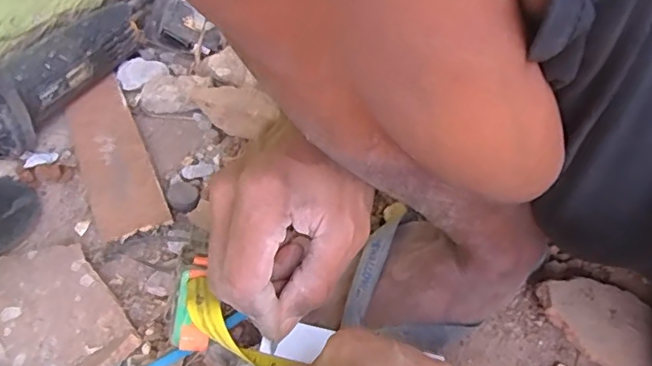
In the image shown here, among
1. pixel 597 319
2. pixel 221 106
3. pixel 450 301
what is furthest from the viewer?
pixel 221 106

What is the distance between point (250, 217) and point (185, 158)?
29.8 cm

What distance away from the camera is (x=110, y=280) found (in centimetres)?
43.0

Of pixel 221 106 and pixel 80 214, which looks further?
pixel 221 106

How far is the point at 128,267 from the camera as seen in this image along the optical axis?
43.9 cm

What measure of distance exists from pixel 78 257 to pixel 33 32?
0.936 feet

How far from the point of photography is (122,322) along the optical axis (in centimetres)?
39.5

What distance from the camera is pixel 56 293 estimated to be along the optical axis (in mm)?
392

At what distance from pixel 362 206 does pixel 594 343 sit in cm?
25.0

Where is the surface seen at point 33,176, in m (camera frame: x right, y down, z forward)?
(-0.262, -0.006, 0.480)

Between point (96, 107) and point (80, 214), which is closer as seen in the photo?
point (80, 214)

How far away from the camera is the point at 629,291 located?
461 millimetres

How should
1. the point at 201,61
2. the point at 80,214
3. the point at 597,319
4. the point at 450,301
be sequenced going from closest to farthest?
the point at 450,301
the point at 597,319
the point at 80,214
the point at 201,61

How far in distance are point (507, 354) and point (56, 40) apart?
485mm

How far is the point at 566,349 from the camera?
1.400 ft

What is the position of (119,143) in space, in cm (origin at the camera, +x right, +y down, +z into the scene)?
(-19.6, -3.7, 51.4)

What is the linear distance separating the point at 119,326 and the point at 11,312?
7.4 cm

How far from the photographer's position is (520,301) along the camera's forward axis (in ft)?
1.47

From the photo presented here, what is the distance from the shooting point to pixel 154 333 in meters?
0.40

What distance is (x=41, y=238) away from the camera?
0.44 m

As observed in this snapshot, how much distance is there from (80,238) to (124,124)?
0.446 feet

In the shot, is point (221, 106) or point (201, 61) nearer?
point (221, 106)

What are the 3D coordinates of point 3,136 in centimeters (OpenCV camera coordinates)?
(-27.2, -3.9, 45.4)
